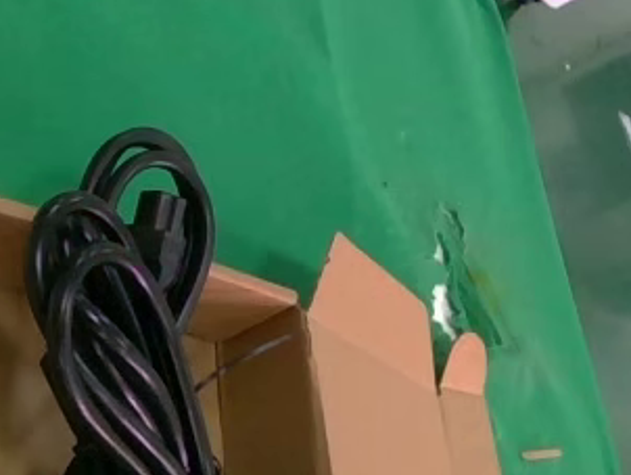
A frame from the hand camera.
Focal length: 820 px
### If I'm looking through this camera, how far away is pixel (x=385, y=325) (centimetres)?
Roughly 43.5 centimetres from the viewpoint.

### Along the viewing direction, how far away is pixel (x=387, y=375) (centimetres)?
Looks like 42.3 centimetres.

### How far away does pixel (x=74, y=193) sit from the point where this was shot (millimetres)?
Estimated at 224 millimetres.

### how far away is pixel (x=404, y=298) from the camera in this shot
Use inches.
Roughly 18.3 inches.

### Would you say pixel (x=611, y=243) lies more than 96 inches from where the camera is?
Yep.

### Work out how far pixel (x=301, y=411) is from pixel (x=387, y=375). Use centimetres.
9.4 centimetres

